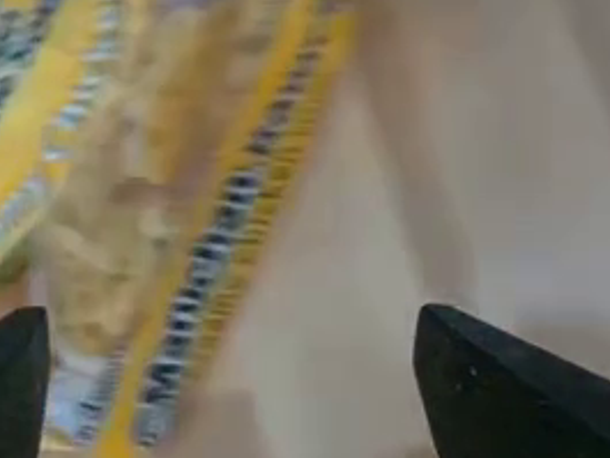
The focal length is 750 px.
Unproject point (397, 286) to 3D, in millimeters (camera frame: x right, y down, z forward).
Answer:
(18, 12, 163)

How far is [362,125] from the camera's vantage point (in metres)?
0.170

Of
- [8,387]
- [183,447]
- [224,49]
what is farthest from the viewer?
[183,447]

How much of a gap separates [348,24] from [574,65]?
4.8 cm

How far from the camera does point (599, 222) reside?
0.492 ft

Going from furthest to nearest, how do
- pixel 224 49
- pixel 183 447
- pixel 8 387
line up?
pixel 183 447, pixel 224 49, pixel 8 387

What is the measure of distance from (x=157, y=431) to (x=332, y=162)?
2.91 inches

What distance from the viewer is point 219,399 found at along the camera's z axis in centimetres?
17.5

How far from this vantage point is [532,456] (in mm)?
84

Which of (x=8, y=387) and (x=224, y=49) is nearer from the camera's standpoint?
(x=8, y=387)

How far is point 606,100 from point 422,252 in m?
0.045

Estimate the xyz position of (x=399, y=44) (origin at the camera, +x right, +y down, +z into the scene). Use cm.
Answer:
(2.0, -4.0, 16.9)

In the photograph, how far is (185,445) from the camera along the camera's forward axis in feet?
0.580

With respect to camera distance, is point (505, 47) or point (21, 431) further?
point (505, 47)

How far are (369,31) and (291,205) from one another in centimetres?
4.3

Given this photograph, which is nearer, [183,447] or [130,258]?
[130,258]

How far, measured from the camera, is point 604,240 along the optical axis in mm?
150

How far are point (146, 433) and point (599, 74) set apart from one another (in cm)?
12.0

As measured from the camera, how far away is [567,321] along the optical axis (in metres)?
0.150

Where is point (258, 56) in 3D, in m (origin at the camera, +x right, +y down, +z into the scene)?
(-0.010, -0.035, 0.153)

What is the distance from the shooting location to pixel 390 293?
16.3 cm

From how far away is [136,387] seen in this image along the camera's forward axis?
16.1cm

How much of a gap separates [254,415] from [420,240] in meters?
0.054
